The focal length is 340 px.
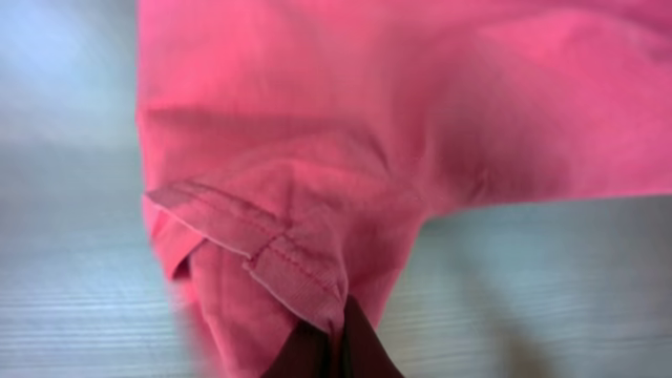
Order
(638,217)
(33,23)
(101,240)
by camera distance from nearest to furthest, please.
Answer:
(33,23), (101,240), (638,217)

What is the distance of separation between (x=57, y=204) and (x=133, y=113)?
0.09 m

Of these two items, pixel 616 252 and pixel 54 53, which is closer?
pixel 54 53

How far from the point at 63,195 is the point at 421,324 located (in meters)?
0.35

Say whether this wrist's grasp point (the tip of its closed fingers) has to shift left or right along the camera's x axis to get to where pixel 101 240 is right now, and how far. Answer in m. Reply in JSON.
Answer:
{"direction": "left", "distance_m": 0.188}

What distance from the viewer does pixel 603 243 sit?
1.274 ft

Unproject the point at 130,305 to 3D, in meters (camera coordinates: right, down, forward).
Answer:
(-0.178, 0.100, 0.293)

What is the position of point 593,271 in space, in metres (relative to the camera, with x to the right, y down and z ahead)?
(0.305, 0.096, 0.399)

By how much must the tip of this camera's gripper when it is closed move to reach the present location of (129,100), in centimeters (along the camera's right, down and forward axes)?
(-14.9, -9.9, 15.1)

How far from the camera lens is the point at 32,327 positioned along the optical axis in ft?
0.92

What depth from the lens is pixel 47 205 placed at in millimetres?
255

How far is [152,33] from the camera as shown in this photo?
0.24 metres

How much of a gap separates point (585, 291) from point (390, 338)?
0.25 m

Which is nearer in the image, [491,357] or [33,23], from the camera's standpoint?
[33,23]

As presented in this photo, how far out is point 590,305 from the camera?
41.5cm

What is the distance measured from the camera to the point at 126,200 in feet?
0.87

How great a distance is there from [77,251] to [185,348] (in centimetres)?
12.8

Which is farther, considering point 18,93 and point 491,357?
point 491,357

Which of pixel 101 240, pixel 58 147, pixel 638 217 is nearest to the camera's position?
pixel 58 147

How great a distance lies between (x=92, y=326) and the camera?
291 millimetres

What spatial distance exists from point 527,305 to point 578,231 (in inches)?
3.96

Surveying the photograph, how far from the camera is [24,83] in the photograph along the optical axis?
0.23 metres

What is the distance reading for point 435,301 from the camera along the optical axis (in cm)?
36.2

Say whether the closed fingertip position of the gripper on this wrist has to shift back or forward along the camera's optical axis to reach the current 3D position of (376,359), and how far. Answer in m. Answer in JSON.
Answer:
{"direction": "back", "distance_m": 0.036}

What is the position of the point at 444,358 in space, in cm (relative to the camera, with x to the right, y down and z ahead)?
(12.5, 19.5, 39.1)

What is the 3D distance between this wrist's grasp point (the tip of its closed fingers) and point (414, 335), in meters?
0.31

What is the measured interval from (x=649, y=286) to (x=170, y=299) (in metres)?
0.56
